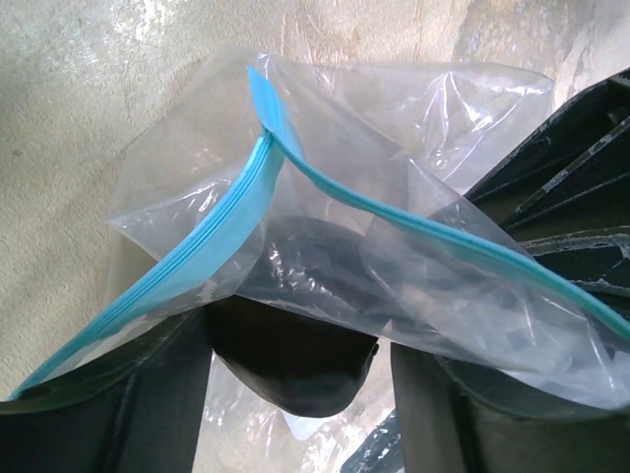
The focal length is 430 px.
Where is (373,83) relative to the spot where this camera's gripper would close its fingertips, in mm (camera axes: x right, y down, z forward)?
(29, -90, 30)

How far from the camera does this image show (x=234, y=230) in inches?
3.75

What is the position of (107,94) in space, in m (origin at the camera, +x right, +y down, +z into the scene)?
(-0.062, -0.042, 0.127)

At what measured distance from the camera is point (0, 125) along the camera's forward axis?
0.115 meters

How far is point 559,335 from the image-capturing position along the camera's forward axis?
0.090 metres

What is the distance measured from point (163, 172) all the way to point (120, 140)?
1.6cm

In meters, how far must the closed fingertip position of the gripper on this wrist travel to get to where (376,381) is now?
0.102

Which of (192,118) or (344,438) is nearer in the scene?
(192,118)

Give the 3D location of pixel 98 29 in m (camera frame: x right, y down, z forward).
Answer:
(-0.062, -0.059, 0.122)

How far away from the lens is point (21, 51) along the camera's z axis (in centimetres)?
11.4

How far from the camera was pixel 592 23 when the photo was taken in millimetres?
260

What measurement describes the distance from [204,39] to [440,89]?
4.45 inches

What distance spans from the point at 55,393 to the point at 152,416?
0.023 metres

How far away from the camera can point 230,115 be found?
149 mm

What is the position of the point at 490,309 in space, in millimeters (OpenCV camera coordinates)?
(38, 16, 91)

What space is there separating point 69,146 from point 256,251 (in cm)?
6.9

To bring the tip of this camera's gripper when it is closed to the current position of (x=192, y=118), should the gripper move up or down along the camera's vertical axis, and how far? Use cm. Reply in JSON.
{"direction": "up", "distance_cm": 6.4}

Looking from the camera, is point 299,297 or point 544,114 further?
point 544,114

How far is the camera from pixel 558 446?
4.5 cm

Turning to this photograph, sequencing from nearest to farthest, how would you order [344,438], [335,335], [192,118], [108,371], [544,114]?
1. [108,371]
2. [335,335]
3. [192,118]
4. [344,438]
5. [544,114]

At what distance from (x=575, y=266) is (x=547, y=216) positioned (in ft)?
0.069

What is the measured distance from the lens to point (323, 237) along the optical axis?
101 mm

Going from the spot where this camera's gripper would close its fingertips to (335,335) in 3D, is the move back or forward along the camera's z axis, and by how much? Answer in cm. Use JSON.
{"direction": "back", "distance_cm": 3.4}

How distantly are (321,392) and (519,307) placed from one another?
0.187ft

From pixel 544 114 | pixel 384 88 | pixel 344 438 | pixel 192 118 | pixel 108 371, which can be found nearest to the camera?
pixel 108 371

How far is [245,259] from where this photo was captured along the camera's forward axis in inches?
4.02
